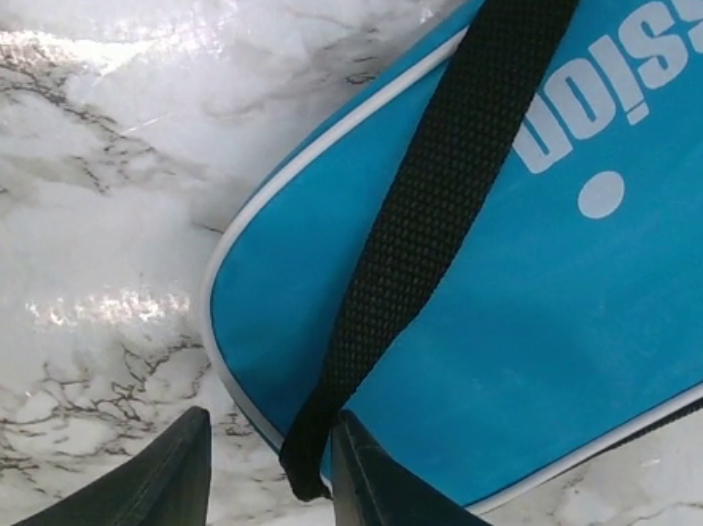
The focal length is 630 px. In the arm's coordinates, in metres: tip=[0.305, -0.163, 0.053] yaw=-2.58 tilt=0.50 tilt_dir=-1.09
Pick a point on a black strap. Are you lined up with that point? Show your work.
Black strap: at (471, 121)
Where the gripper would land: (270, 405)
Error right in the image: about 0.042 m
Error up in the image: about 0.067 m
Image right, in the arm's axes = (cos(yaw), sin(yaw)) = (cos(-2.58), sin(-2.58)) = (-0.846, -0.533)
Image up, in the arm's axes = (-sin(yaw), cos(yaw)) = (0.533, -0.846)
Move = error right * image right + error up * image up = 0.042 * (-0.846, -0.533) + 0.067 * (0.533, -0.846) = (0.000, -0.079) m
Target = tip + move = (0.305, -0.163) + (0.000, -0.079) = (0.305, -0.242) m
Length of the move = sqrt(0.000^2 + (-0.079)^2) = 0.079 m
Lined up (within 0.02 m)? 0.079 >= 0.02, so no
